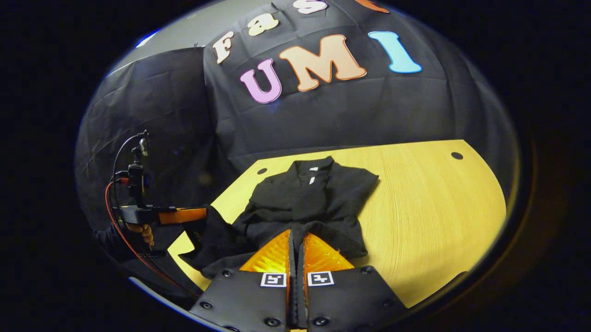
How far is the spot at pixel (367,246) from me, looking through this camera? Roughly is fine.
About 9 inches
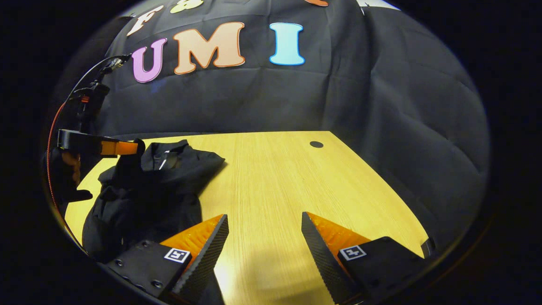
How far is the spot at pixel (254,110) from me, looking through this camera? Roughly is fine.
About 28 inches
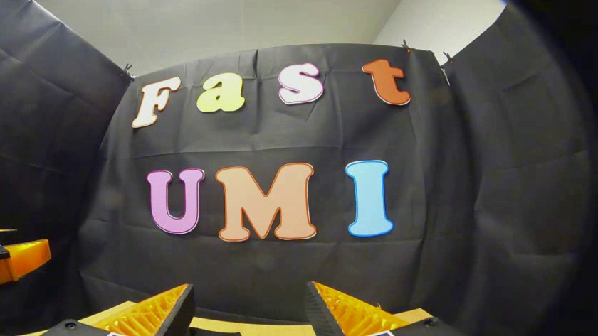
How far is the spot at pixel (265,45) from me, looking through this camera? Roughly is fine.
About 83 inches
